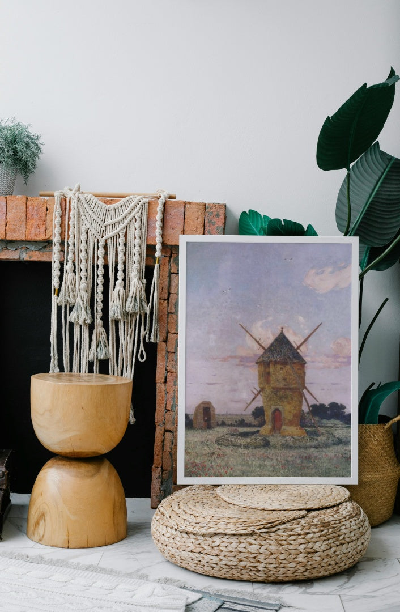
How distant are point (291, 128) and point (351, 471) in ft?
4.77

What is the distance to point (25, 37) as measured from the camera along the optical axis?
243 cm

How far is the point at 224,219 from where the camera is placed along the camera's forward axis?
2.19 metres

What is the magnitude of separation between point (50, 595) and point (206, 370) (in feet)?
2.87

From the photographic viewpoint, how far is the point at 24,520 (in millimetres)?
2049

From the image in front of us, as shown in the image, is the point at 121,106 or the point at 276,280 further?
the point at 121,106

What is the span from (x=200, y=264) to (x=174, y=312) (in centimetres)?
29

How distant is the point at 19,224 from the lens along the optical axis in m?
2.18

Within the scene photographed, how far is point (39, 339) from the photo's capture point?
7.91 ft

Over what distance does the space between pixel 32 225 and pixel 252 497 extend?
4.37ft

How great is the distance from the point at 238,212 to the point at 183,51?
75 cm

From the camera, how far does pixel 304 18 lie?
241 cm

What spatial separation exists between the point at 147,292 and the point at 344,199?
0.90m

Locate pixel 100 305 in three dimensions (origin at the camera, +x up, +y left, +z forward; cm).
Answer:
(0, 40, 218)

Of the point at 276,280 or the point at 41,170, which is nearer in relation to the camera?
the point at 276,280

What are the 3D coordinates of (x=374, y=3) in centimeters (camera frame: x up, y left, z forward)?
(134, -77, 241)

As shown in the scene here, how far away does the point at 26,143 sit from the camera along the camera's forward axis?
2215mm

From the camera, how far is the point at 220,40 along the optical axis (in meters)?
2.40

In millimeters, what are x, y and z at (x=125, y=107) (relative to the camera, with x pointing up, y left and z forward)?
(876, 330, 2412)

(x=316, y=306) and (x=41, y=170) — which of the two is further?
(x=41, y=170)

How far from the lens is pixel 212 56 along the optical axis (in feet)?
7.89
